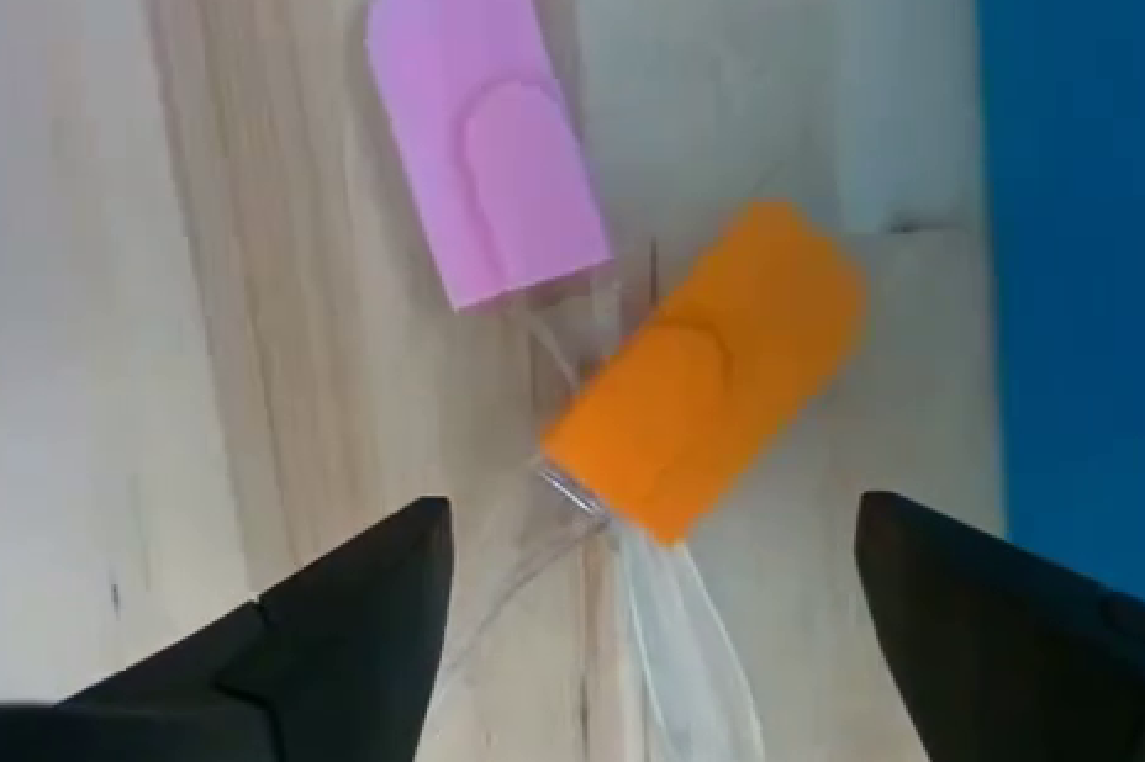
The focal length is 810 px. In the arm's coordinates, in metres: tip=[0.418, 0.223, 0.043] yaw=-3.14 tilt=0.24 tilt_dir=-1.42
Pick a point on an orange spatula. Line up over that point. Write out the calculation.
Orange spatula: pixel (704, 405)
Where the gripper would land: (664, 483)
Error right in the image ≈ 0.007 m
Error up in the image ≈ 0.014 m
Image right, in the arm's axes = (cos(yaw), sin(yaw)) = (cos(-3.14), sin(-3.14)) = (-1.000, -0.002)
Image up, in the arm's axes = (-sin(yaw), cos(yaw)) = (0.002, -1.000)
Move = error right × image right + error up × image up = 0.007 × (-1.000, -0.002) + 0.014 × (0.002, -1.000) = (-0.007, -0.014) m
Target = tip + move = (0.418, 0.223) + (-0.007, -0.014) = (0.411, 0.209) m
Length of the move = √((-0.007)² + (-0.014)²) = 0.016 m
Lined up already (within 0.02 m)? 0.016 < 0.02, so yes
